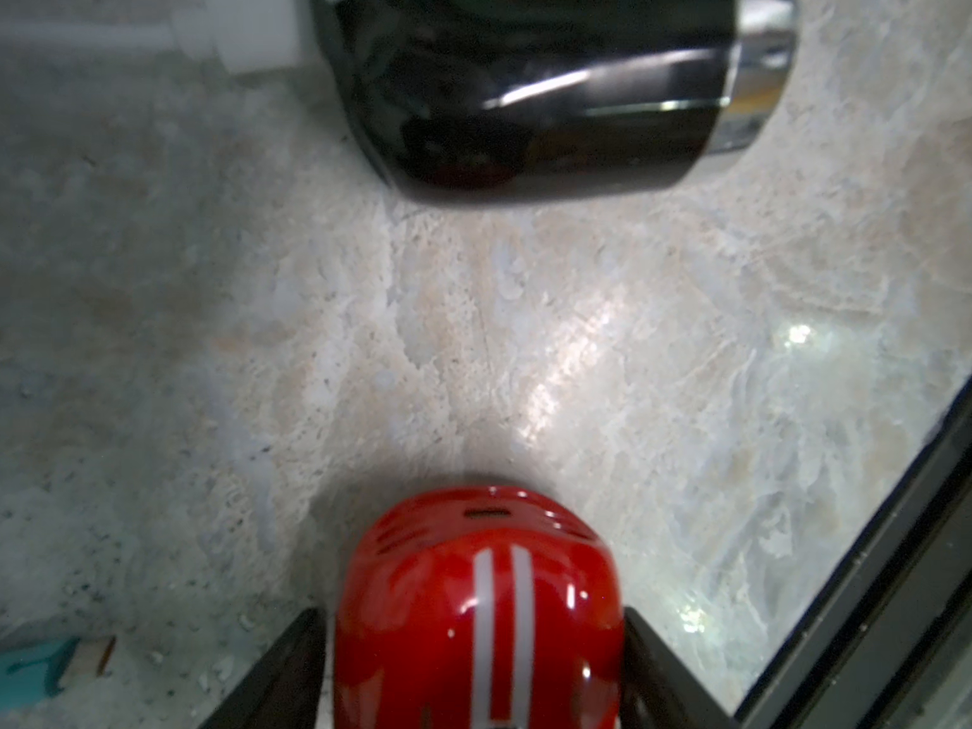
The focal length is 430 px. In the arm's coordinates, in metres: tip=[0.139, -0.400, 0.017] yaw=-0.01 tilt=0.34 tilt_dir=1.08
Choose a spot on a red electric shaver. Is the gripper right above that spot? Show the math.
Red electric shaver: pixel (479, 585)
Spot straight below the gripper: (467, 621)
Offset right in the image ≈ -0.002 m
Offset up in the image ≈ 0.024 m
Image right, in the arm's axes = (cos(yaw), sin(yaw)) = (cos(-0.01), sin(-0.01)) = (1.000, -0.010)
Image up, in the arm's axes = (-sin(yaw), cos(yaw)) = (0.010, 1.000)
Move = offset right · image right + offset up · image up = -0.002 · (1.000, -0.010) + 0.024 · (0.010, 1.000) = (-0.002, 0.024) m
Goal = tip + move = (0.139, -0.400) + (-0.002, 0.024) = (0.137, -0.376) m
Length of the move = √((-0.002)² + 0.024²) = 0.024 m
Lined up (within 0.02 m)? 0.024 ≥ 0.02, so no
